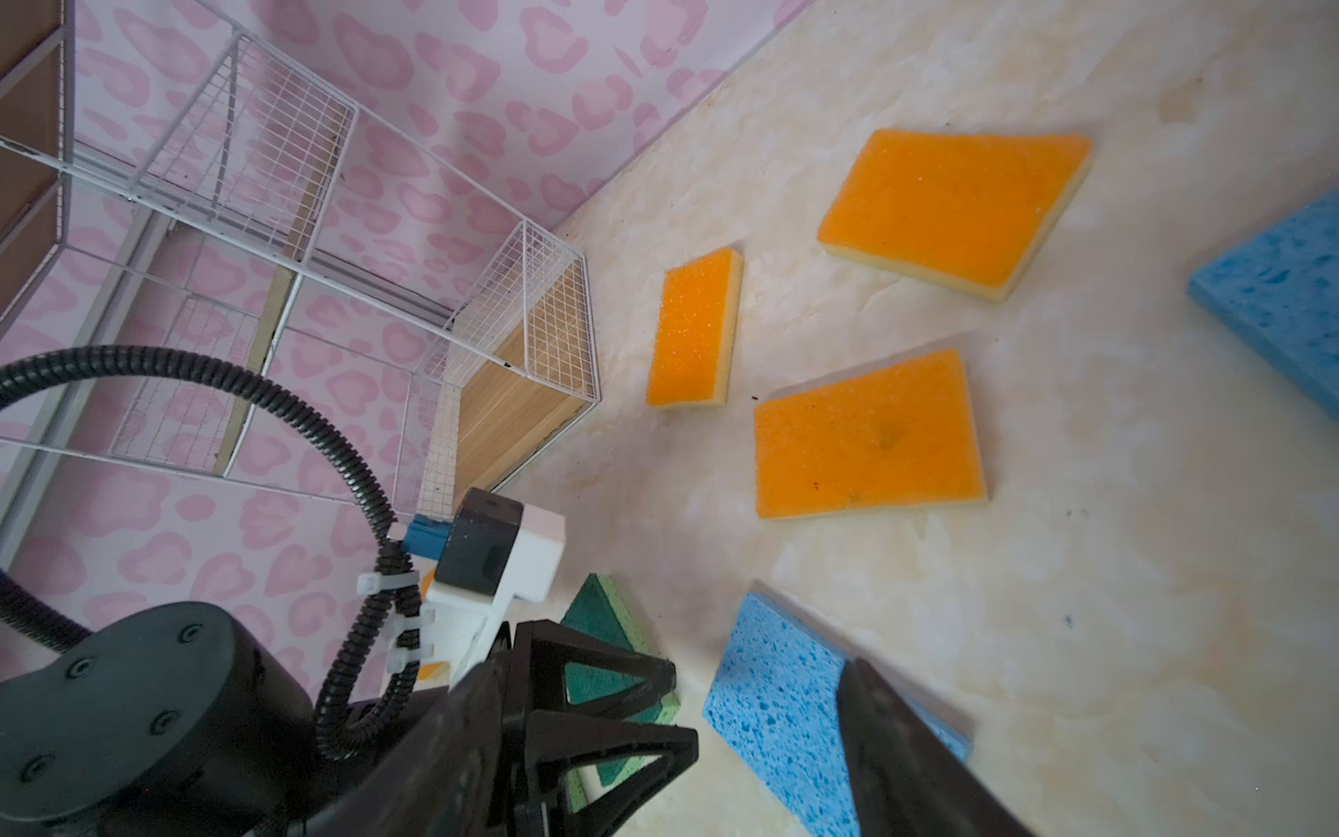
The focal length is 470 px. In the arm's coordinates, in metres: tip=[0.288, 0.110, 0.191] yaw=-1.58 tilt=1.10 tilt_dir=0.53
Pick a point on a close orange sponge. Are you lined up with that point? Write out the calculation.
Close orange sponge: at (699, 306)
Spot straight below the gripper: (946, 656)
Gap right in the picture ≈ -0.118 m
Gap up in the picture ≈ 0.228 m
Picture right, in the arm's axes = (cos(yaw), sin(yaw)) = (cos(-1.58), sin(-1.58)) = (-0.009, -1.000)
Picture up, in the arm's axes = (-sin(yaw), cos(yaw)) = (1.000, -0.009)
Move = gap right · picture right + gap up · picture up = -0.118 · (-0.009, -1.000) + 0.228 · (1.000, -0.009) = (0.229, 0.116) m
New position = tip + move = (0.288, 0.110) + (0.229, 0.116) = (0.517, 0.226) m
Distance to move = √(0.229² + 0.116²) = 0.257 m
Lined up (within 0.02 m)? 0.257 ≥ 0.02, so no
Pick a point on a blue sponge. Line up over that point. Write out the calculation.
Blue sponge: at (769, 707)
Spot straight below the gripper: (946, 656)
Gap right in the picture ≈ -0.092 m
Gap up in the picture ≈ -0.026 m
Picture right, in the arm's axes = (cos(yaw), sin(yaw)) = (cos(-1.58), sin(-1.58)) = (-0.009, -1.000)
Picture up, in the arm's axes = (-sin(yaw), cos(yaw)) = (1.000, -0.009)
Move = gap right · picture right + gap up · picture up = -0.092 · (-0.009, -1.000) + (-0.026) · (1.000, -0.009) = (-0.025, 0.092) m
New position = tip + move = (0.288, 0.110) + (-0.025, 0.092) = (0.263, 0.202) m
Distance to move = √((-0.025)² + 0.092²) = 0.095 m
Lined up to begin with (within 0.02 m)? 0.095 ≥ 0.02, so no
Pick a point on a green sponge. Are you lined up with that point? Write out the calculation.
Green sponge: at (597, 614)
Spot straight below the gripper: (946, 656)
Gap right in the picture ≈ -0.231 m
Gap up in the picture ≈ 0.023 m
Picture right, in the arm's axes = (cos(yaw), sin(yaw)) = (cos(-1.58), sin(-1.58)) = (-0.009, -1.000)
Picture up, in the arm's axes = (-sin(yaw), cos(yaw)) = (1.000, -0.009)
Move = gap right · picture right + gap up · picture up = -0.231 · (-0.009, -1.000) + 0.023 · (1.000, -0.009) = (0.025, 0.231) m
New position = tip + move = (0.288, 0.110) + (0.025, 0.231) = (0.313, 0.341) m
Distance to move = √(0.025² + 0.231²) = 0.232 m
Lined up (within 0.02 m)? 0.232 ≥ 0.02, so no
